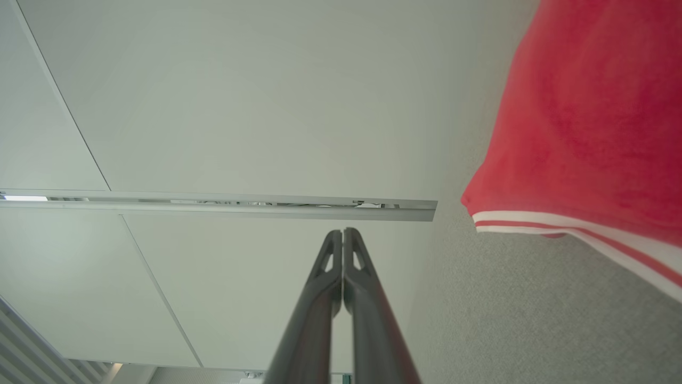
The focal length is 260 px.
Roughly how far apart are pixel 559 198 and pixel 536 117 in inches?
1.76

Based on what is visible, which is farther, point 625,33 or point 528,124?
point 528,124

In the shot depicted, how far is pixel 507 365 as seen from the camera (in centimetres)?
23.2

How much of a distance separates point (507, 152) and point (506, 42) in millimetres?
188

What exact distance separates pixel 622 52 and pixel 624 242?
75 millimetres

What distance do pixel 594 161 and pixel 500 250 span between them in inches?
6.44

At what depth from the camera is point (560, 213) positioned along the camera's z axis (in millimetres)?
128

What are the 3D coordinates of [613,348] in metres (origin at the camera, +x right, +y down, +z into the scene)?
(0.154, 0.088, 0.136)

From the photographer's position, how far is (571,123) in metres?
0.121

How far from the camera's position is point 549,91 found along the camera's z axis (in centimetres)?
13.0

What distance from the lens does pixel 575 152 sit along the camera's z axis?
0.121 metres

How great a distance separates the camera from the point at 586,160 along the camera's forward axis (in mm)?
116

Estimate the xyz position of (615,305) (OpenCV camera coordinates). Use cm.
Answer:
(15.4, 6.4, 13.8)

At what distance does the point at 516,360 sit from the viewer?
21.9 centimetres

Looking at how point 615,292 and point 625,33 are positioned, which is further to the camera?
point 615,292

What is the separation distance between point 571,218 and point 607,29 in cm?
8.2

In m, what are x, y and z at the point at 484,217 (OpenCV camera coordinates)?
(0.095, 0.018, 0.171)

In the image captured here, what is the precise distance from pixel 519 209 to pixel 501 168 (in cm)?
2.9

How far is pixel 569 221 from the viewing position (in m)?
0.120

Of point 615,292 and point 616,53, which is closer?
point 616,53

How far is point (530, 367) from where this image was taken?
0.659 feet
